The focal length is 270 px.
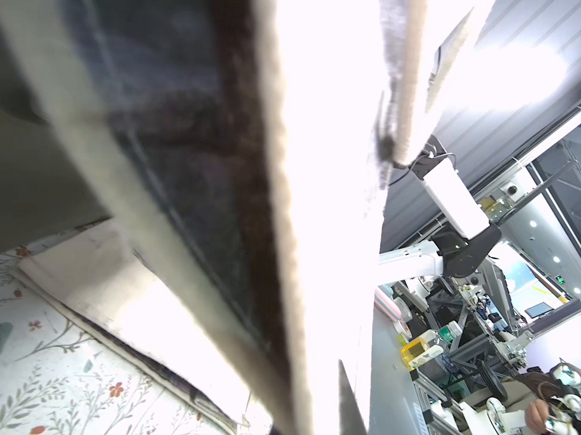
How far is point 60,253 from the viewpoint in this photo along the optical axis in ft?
1.16

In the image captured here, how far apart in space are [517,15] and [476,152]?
0.31m

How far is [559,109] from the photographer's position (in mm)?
666

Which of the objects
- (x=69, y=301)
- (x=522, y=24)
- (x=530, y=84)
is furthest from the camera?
(x=530, y=84)

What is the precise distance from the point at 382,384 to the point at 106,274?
64.3 centimetres

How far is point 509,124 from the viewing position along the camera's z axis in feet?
2.29

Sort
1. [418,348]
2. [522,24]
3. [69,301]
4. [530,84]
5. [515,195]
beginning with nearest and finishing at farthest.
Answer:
[69,301] → [522,24] → [530,84] → [515,195] → [418,348]

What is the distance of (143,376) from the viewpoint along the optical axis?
32.7 cm

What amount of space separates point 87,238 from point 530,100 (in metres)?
1.02

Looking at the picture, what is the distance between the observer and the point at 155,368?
0.34 m

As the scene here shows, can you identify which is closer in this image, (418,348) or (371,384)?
(371,384)

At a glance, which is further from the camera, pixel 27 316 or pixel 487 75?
pixel 487 75

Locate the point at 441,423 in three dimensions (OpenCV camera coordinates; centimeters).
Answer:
(43.0, 55.1, 70.9)

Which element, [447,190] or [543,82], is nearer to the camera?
[447,190]

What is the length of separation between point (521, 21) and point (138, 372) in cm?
100.1

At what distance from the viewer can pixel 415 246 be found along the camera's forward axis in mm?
553

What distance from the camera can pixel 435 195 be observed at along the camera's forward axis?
437 millimetres

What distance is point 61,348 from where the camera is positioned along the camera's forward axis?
0.30 metres

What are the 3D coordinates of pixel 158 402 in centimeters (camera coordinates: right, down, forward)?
(-15.0, 20.0, 32.0)

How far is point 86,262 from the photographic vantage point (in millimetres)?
366

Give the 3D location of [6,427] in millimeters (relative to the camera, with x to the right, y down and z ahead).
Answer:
(-232, 162, 242)

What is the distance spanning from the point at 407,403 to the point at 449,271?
535mm

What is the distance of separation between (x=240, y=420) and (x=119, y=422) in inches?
11.80
